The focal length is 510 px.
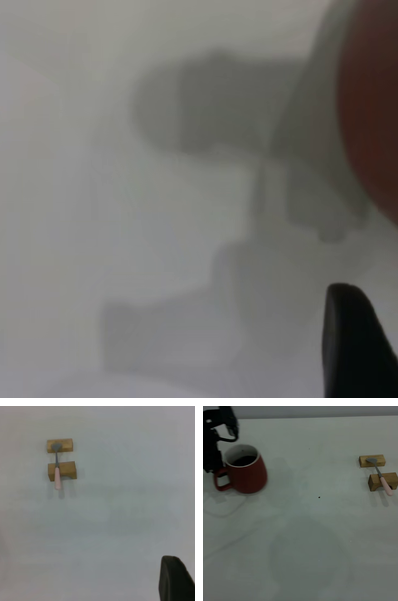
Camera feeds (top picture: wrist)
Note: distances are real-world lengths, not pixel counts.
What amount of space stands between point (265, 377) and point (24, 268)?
3.88 inches

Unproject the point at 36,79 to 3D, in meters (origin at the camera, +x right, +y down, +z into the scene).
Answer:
(-0.056, -0.041, 0.179)

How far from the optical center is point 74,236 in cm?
18.8

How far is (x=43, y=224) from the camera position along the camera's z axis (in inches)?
7.42

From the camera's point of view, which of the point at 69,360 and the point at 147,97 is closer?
the point at 147,97

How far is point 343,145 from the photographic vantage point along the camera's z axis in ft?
0.56

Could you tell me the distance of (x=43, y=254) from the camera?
19.1 centimetres

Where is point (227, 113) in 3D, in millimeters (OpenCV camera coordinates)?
(10, -29, 173)

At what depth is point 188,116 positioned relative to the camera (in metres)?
0.17

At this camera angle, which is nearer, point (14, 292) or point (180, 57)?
point (180, 57)

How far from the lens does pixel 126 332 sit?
0.19m

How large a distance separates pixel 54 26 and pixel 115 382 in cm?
13.1

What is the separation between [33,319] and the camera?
0.20m

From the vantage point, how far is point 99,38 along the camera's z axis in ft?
0.57

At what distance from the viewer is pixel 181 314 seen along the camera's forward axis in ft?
0.62

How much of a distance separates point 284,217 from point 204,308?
4.5cm

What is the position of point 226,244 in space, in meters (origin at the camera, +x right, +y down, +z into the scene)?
(0.010, 0.016, 0.182)

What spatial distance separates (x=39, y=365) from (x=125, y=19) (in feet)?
0.43

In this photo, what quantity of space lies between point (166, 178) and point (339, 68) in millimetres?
69

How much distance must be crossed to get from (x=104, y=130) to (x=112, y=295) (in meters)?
0.06
